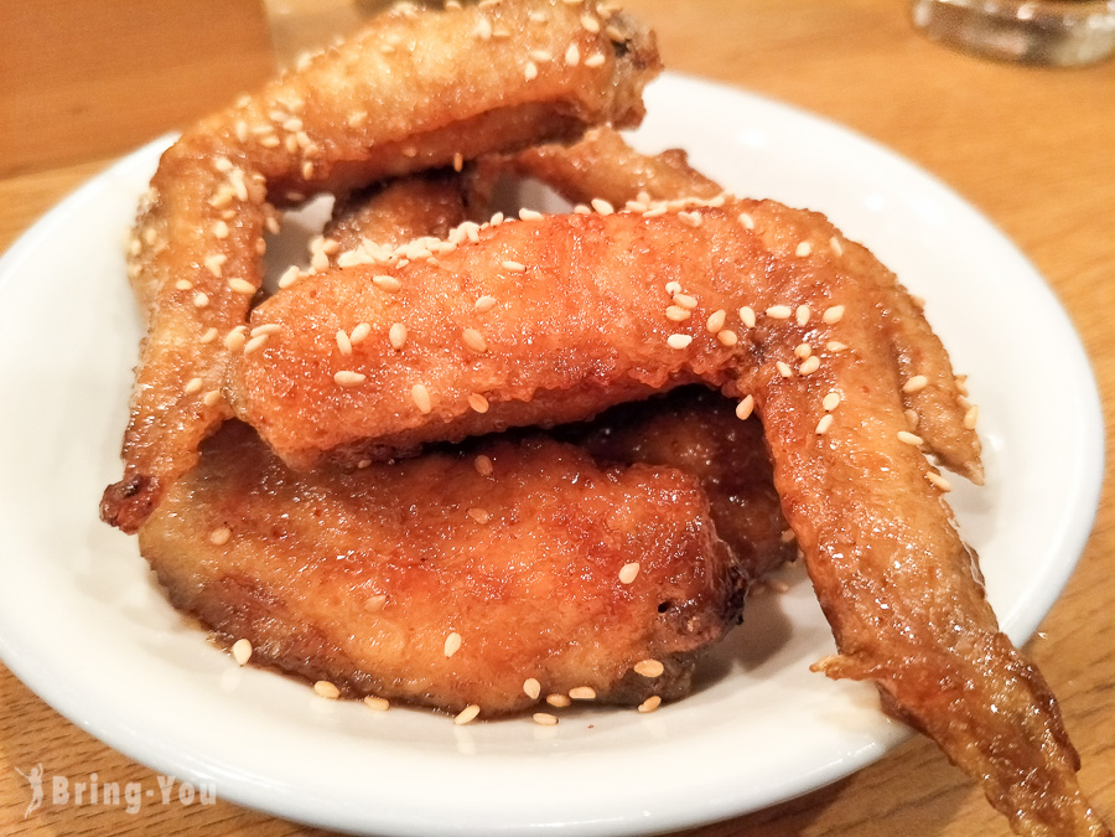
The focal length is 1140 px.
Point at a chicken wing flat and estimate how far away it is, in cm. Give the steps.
Position in the image: (452, 572)
Endpoints: (140, 542), (740, 597)
Size in pixels = sqrt((740 - 140)**2 + (597 - 542)**2) = 603 px
Physical size ~ 8.0 cm
Distance from the camera = focal length * physical size / size in pixels = 1140 * 8.0 / 603 = 15.1 cm
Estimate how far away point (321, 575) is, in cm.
15.2
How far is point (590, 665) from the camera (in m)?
0.147
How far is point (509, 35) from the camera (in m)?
0.178
